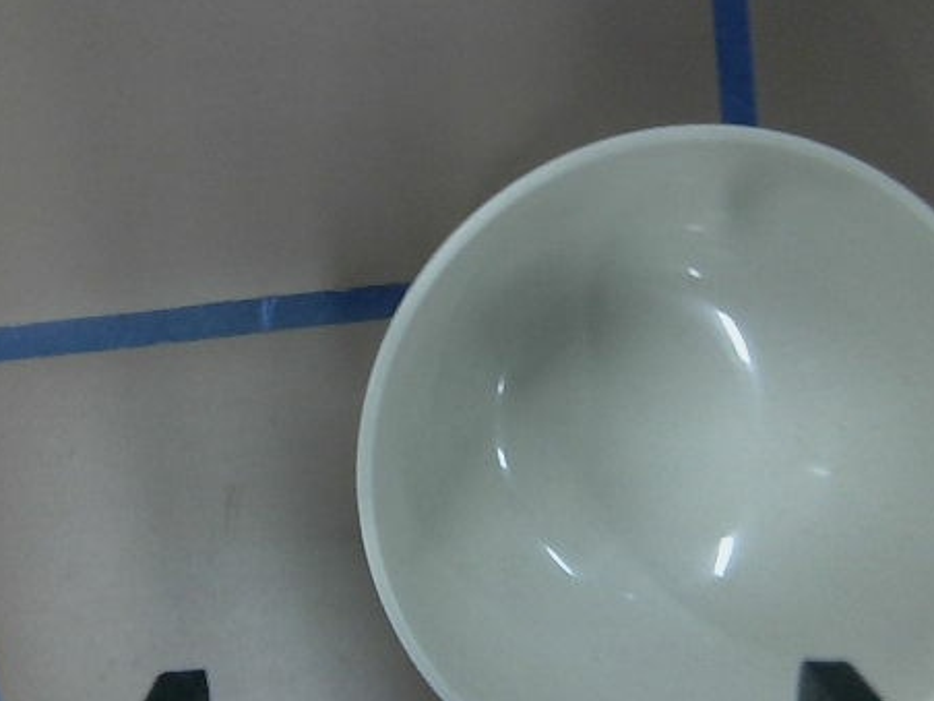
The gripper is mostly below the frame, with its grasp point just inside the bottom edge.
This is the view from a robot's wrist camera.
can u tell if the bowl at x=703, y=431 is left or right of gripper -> right
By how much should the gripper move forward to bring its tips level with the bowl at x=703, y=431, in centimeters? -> 9.3
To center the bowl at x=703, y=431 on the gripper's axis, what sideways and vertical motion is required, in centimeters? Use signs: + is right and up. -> (6.0, 2.4)
